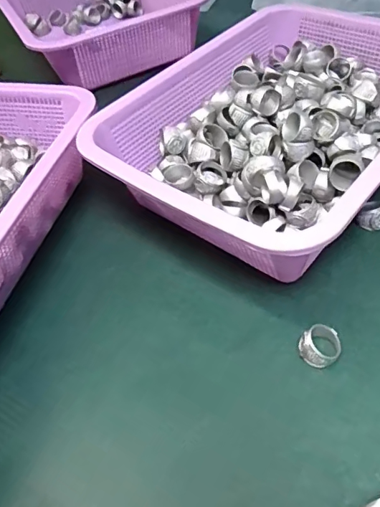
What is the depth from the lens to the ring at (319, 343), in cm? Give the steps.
Opposite edges: (319, 323), (319, 368)
Actual size parallel to the image plane ≈ 2.9 cm
Apparent size = 368 - 323 = 45 px
Focal length ≈ 480 px
Depth = focal length × actual size / apparent size = 480 × 2.9 / 45 = 30.9 cm
